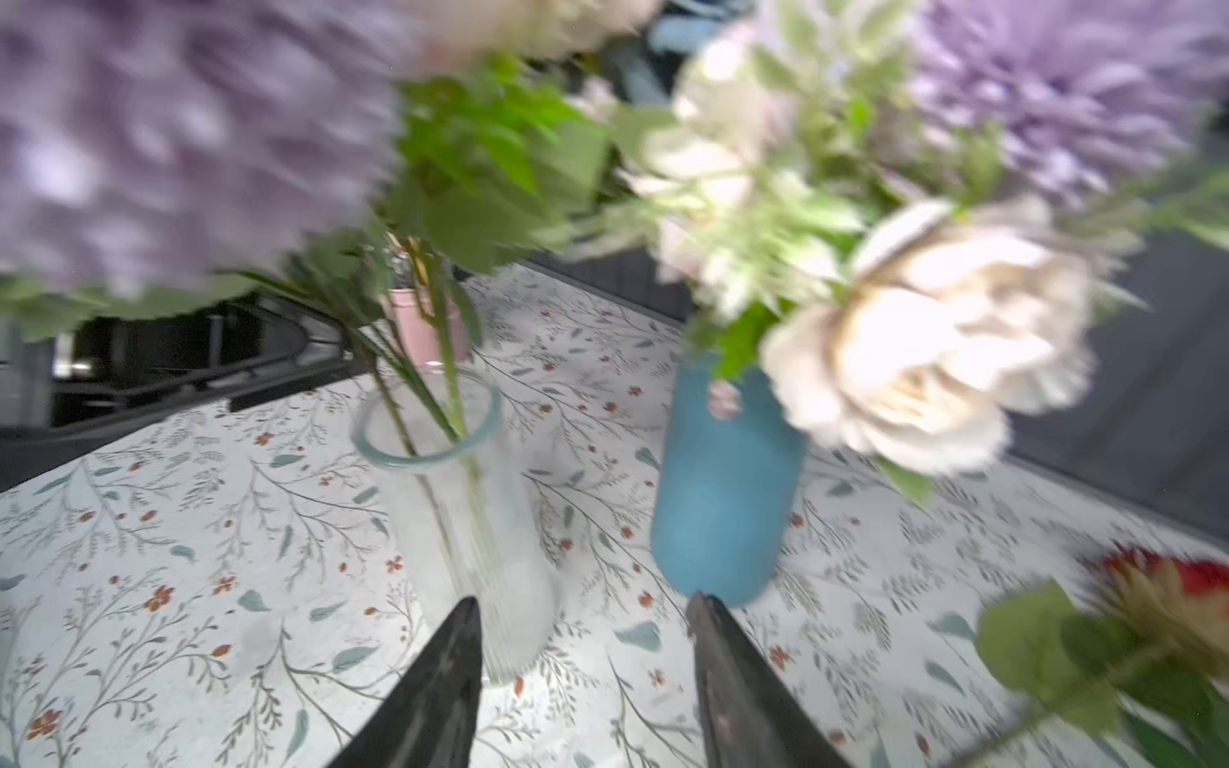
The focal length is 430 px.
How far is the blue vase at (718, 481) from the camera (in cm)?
26.2
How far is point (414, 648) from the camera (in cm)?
30.8
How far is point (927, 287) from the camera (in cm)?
8.5
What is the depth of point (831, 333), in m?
0.097
